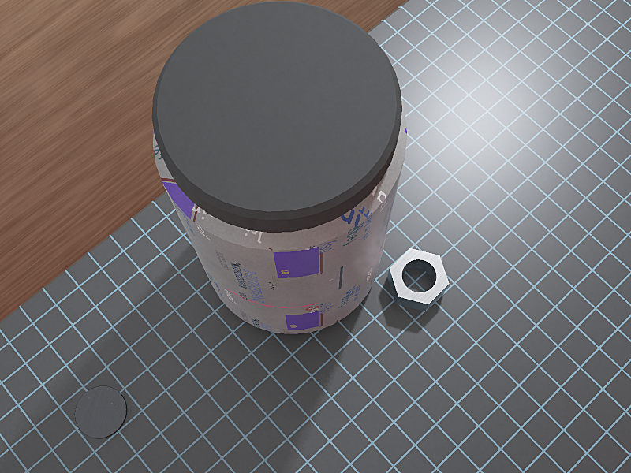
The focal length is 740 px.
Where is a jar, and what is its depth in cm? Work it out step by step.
Location: (282, 158)
Endpoints: (157, 167), (401, 167)
Size in the image = 401 - 157 = 244 px
Real size ≈ 8.3 cm
Distance from the camera = focal length · real size / size in the image = 740 · 8.3 / 244 = 25.2 cm
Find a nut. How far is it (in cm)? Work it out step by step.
Location: (422, 263)
Endpoints: (388, 272), (446, 287)
Size in the image = √((446 - 388)² + (287 - 272)²) = 60 px
Real size ≈ 2.9 cm
Distance from the camera = focal length · real size / size in the image = 740 · 2.9 / 60 = 35.8 cm
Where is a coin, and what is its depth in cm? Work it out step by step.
Location: (101, 412)
Endpoints: (100, 385), (100, 437)
Size in the image = 437 - 385 = 52 px
Real size ≈ 2.4 cm
Distance from the camera = focal length · real size / size in the image = 740 · 2.4 / 52 = 34.2 cm
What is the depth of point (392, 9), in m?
1.001
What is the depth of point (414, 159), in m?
0.396
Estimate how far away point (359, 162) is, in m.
0.231
